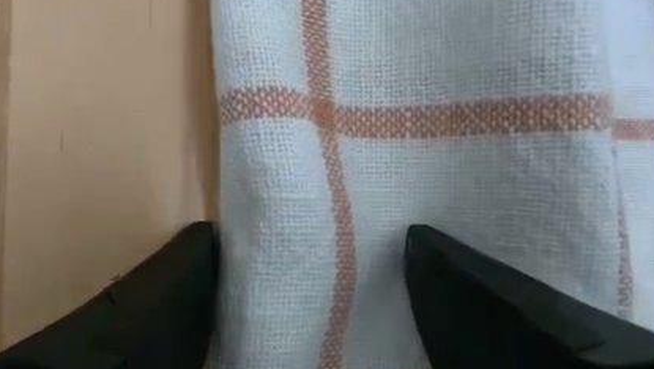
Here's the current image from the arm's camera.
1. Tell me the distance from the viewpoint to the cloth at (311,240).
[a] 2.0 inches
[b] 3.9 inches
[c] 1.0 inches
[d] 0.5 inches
[b] 3.9 inches
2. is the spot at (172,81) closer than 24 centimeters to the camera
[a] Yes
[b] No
[a] Yes
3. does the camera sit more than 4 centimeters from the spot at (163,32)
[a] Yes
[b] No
[a] Yes
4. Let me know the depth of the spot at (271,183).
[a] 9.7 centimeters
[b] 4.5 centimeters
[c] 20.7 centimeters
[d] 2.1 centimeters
[a] 9.7 centimeters
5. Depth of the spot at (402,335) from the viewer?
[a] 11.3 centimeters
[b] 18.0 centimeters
[a] 11.3 centimeters
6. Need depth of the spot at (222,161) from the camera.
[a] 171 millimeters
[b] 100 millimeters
[b] 100 millimeters
